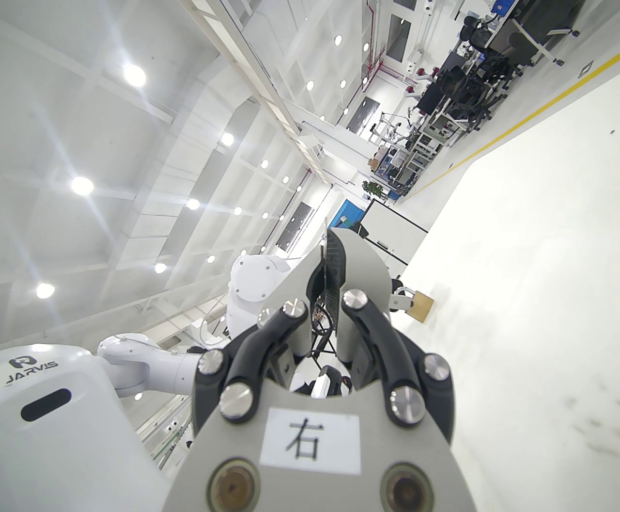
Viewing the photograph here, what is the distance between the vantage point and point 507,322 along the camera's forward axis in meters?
0.245

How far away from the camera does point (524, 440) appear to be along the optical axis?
0.162 meters

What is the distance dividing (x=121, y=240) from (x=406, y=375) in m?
4.614

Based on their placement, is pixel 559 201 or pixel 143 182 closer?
pixel 559 201

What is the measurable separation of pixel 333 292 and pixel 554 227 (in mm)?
294

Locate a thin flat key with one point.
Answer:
(325,242)

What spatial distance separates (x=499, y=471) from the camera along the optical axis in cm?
16.7

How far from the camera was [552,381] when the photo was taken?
0.558 ft

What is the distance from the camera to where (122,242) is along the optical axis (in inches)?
136.42

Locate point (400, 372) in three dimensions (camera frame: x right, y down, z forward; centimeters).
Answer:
(2.7, 4.1, 7.2)

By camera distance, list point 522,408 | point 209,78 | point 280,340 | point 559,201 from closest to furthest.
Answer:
point 280,340
point 522,408
point 559,201
point 209,78

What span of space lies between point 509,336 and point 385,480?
0.863ft

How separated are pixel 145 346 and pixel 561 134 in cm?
92.4

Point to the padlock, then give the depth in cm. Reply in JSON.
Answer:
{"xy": [423, 307], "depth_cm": 42.8}

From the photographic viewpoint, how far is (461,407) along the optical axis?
241 mm

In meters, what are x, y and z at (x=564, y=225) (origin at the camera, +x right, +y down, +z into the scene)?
(0.273, -0.020, 0.238)

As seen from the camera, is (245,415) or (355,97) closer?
(245,415)

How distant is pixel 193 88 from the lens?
10.667ft

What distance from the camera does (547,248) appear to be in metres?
0.244
